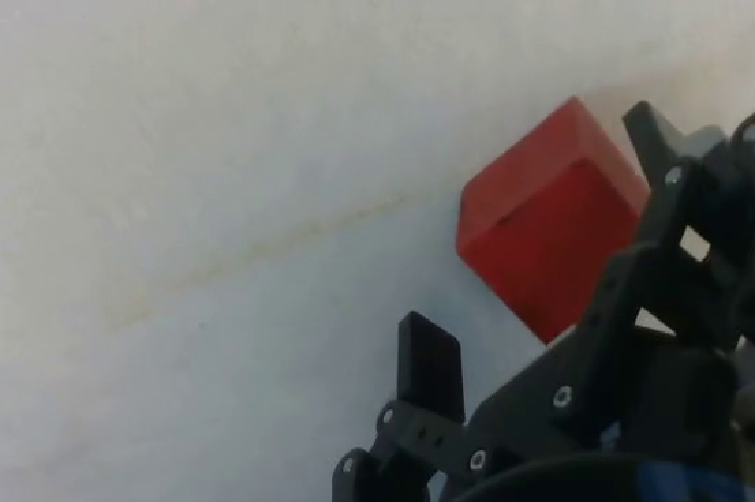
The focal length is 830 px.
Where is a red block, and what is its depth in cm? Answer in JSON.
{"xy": [553, 232], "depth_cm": 24.3}
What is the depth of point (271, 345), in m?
0.336
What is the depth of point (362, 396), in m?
0.346
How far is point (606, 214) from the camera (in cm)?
23.9
